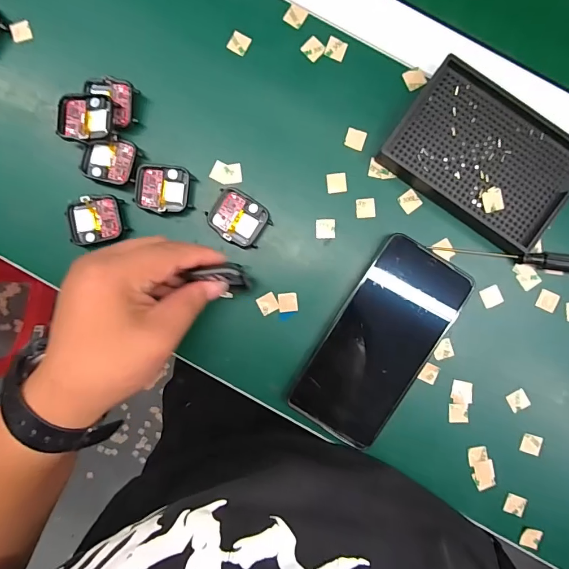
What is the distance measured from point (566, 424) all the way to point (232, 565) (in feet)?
0.934

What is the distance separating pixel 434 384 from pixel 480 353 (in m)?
0.045

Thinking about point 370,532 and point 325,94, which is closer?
point 370,532

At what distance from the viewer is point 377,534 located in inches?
10.53

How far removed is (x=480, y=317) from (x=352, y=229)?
0.126m

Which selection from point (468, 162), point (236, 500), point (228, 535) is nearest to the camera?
point (228, 535)

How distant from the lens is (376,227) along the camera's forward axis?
1.058ft

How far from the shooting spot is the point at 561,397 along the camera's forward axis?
322 mm

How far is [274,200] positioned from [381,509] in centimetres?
24.8

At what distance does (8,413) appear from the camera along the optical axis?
238 mm

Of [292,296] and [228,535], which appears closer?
[228,535]

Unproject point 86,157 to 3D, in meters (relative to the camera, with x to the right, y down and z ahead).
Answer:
(-0.161, -0.103, 0.320)

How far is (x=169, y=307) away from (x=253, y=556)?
0.498 feet

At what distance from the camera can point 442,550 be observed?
0.280 m

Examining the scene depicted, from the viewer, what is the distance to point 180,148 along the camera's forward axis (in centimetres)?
32.8

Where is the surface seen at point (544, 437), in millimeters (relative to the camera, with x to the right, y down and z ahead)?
(213, 125, 322)

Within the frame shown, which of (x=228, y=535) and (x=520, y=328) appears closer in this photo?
(x=228, y=535)

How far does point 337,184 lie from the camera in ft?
1.056

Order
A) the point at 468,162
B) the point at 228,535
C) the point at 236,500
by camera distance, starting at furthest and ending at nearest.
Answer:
the point at 468,162, the point at 236,500, the point at 228,535

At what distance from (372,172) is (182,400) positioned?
0.369 m

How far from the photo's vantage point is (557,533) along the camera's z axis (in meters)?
0.323

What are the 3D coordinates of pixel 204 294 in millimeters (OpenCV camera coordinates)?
(-57, 7, 283)

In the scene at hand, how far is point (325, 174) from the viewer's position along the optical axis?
323 millimetres
